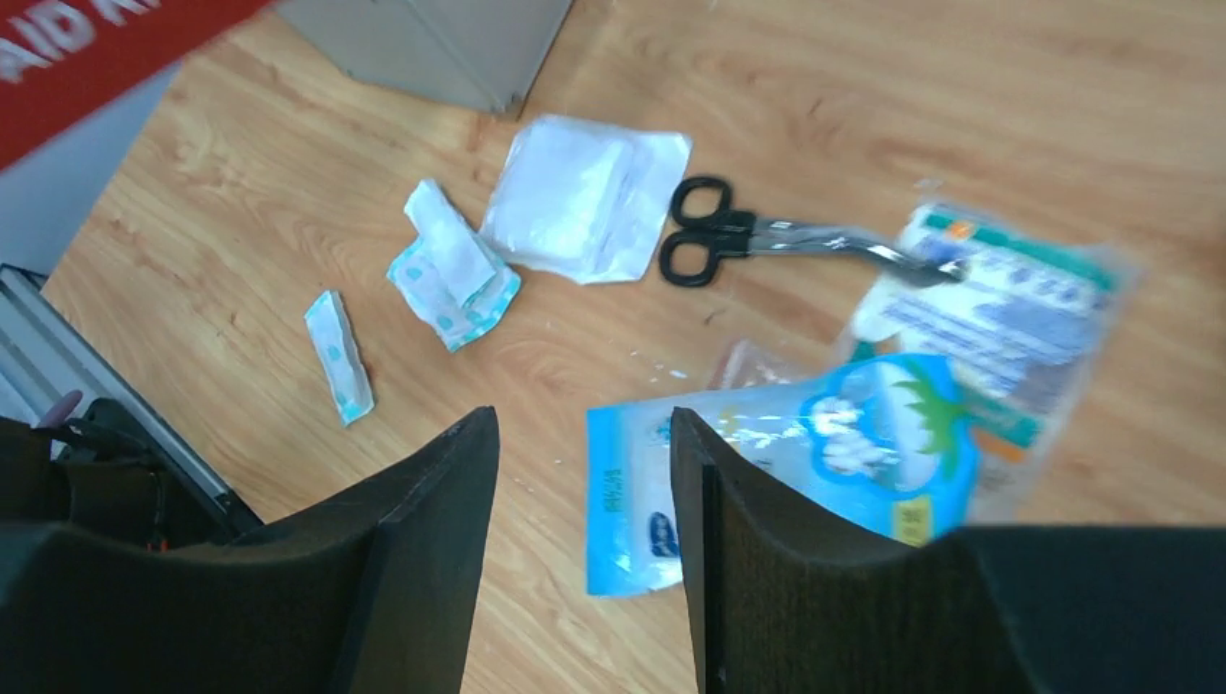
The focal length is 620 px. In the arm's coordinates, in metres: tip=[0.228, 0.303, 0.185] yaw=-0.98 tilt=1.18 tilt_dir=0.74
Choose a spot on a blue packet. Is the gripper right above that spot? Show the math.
Blue packet: pixel (858, 434)
Where the gripper would land: (713, 478)
Offset right in the image ≈ 0.066 m
Offset up in the image ≈ 0.014 m
Image right, in the arm's axes = (cos(yaw), sin(yaw)) = (cos(-0.98), sin(-0.98)) = (0.557, -0.830)
Image up, in the arm's axes = (-sin(yaw), cos(yaw)) = (0.830, 0.557)
Move = offset right × image right + offset up × image up = 0.066 × (0.557, -0.830) + 0.014 × (0.830, 0.557) = (0.048, -0.047) m
Target = tip + move = (0.228, 0.303) + (0.048, -0.047) = (0.276, 0.256) m
Length of the move = √(0.048² + (-0.047)²) = 0.067 m
Lined up (within 0.02 m)? 0.067 ≥ 0.02, so no
